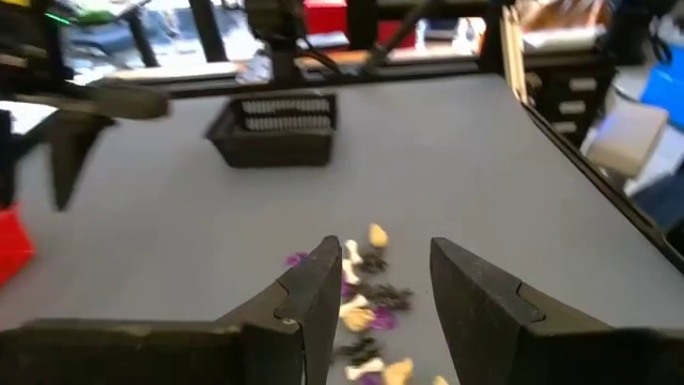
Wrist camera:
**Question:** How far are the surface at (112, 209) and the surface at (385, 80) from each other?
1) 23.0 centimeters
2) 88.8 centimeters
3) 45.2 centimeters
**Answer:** 3

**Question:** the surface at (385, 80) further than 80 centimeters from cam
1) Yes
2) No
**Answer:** 2

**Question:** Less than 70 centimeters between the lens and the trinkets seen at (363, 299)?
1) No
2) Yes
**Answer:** 2

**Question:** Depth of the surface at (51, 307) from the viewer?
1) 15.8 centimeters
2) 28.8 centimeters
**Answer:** 2

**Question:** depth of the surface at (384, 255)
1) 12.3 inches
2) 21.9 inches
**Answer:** 1

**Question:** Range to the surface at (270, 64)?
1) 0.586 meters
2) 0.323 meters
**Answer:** 1

